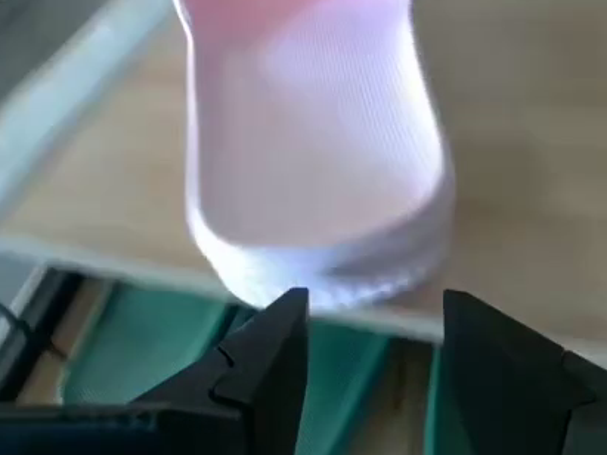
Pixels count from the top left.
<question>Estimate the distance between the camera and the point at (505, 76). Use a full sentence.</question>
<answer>The depth of the point at (505, 76) is 18.4 cm.</answer>
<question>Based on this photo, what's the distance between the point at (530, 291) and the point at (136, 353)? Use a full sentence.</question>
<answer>Taking depth into account, the point at (530, 291) and the point at (136, 353) are 22.5 cm apart.</answer>
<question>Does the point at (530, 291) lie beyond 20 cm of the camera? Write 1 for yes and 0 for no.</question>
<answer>0</answer>
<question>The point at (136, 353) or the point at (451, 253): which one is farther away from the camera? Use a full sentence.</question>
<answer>Between the point at (451, 253) and the point at (136, 353), the one that lies farther from the camera is the point at (136, 353).</answer>
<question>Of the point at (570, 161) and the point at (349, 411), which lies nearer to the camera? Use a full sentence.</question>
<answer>In the depth comparison of the point at (570, 161) and the point at (349, 411), the closer one is the point at (570, 161).</answer>
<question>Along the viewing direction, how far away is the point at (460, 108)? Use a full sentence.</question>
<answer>From where the picture was taken, the point at (460, 108) is about 17.7 cm away.</answer>
